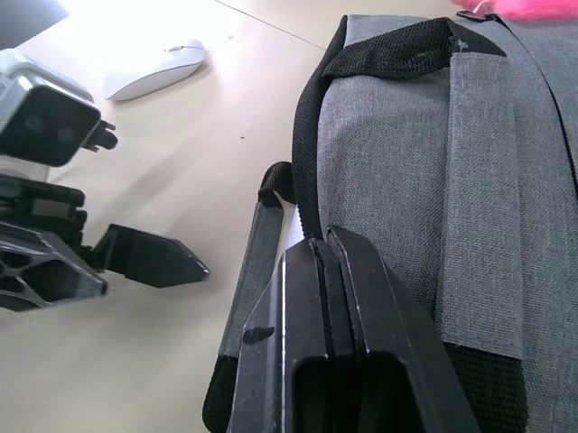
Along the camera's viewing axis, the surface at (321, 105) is 128 mm out.
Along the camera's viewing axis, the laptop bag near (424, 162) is 110 mm out.
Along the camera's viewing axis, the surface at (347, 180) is 109 mm out.
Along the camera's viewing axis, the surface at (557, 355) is 88 mm out.
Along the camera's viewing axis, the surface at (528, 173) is 111 mm out.
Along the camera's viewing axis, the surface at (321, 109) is 127 mm out.
